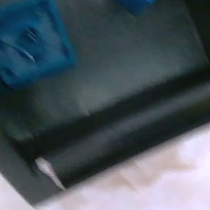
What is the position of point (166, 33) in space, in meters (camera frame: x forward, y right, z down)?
(0.210, 0.032, -0.037)

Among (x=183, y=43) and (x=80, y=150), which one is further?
(x=183, y=43)

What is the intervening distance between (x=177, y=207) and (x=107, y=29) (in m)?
0.102

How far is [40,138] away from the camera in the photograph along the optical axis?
20.2cm

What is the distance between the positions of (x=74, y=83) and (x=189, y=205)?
90 millimetres

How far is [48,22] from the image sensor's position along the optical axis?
0.190 meters

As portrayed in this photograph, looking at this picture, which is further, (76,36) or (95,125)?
(76,36)

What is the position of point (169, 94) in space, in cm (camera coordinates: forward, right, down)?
(18.9, 3.1, -0.5)

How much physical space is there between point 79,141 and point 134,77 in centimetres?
5.8

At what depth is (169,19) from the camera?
0.688ft

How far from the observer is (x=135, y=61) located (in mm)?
208

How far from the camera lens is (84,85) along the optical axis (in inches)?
8.09

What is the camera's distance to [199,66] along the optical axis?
0.212 meters

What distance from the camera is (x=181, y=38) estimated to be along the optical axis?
0.211 metres

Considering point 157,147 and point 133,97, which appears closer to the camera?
point 157,147

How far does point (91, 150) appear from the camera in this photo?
6.49 inches

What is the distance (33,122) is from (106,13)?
0.215ft

